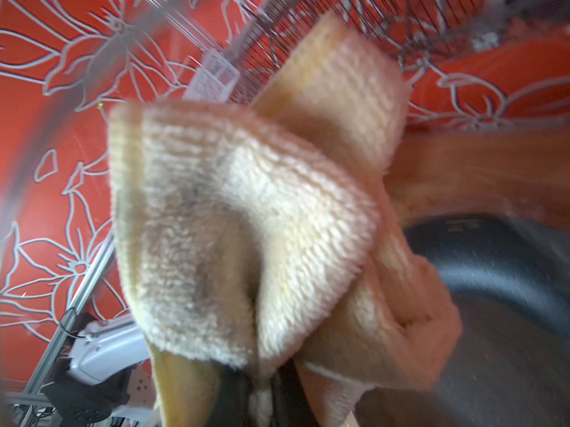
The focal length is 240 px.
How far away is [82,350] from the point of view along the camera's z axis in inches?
11.08

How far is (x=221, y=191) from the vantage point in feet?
0.195

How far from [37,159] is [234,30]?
56.7 centimetres

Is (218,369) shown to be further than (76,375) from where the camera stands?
No

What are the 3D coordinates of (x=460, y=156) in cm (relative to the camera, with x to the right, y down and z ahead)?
(32.4, -10.1, 48.2)

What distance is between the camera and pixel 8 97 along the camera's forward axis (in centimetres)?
47.5

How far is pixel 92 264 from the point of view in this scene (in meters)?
0.608

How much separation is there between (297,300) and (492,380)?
39.3cm

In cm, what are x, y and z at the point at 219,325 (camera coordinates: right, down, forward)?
(-2.0, 3.1, 7.1)

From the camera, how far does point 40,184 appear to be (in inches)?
20.92

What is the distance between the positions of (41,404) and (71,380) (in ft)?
1.886

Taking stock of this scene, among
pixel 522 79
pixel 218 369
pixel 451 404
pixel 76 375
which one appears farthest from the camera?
pixel 522 79

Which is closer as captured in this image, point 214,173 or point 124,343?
point 214,173

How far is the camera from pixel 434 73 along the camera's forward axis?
0.440 metres

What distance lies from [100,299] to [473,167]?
0.937m

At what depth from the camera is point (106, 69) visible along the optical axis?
56.2cm

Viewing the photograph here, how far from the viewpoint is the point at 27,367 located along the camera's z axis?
0.582 meters

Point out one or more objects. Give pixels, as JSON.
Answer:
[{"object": "cloth", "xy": [241, 221]}]
